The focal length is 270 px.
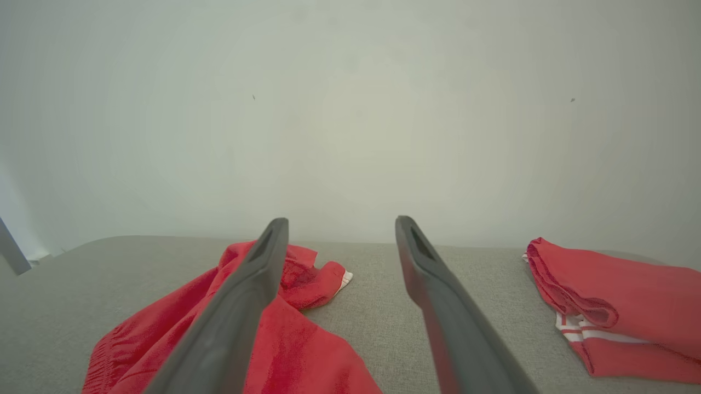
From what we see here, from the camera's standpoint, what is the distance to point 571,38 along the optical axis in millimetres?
408

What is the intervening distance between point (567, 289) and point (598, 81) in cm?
37.6

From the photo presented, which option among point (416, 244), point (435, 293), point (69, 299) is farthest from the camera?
point (69, 299)

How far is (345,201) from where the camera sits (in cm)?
59.0

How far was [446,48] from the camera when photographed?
1.475 ft

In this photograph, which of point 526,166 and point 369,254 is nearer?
point 369,254

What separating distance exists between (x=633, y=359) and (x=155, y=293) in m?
0.484

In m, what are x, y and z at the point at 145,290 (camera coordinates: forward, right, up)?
(0.334, -0.259, -0.091)

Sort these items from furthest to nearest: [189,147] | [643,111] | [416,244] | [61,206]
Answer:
1. [61,206]
2. [189,147]
3. [643,111]
4. [416,244]

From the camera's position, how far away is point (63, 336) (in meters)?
0.268

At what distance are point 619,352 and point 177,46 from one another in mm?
802

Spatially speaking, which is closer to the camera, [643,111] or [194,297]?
[194,297]

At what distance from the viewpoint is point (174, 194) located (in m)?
0.660

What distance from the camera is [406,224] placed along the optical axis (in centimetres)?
10.5

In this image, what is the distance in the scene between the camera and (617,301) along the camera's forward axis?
22.5 centimetres

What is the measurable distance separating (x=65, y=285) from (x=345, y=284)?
387mm

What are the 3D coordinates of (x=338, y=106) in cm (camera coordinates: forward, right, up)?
(51.8, -2.4, 21.6)

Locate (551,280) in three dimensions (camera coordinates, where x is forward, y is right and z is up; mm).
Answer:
(299, 226, -70)

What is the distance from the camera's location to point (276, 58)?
1.663 ft

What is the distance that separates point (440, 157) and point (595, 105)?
0.260 m

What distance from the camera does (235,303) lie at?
6.9 centimetres

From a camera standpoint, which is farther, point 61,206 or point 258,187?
point 61,206

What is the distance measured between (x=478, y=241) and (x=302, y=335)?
460 mm
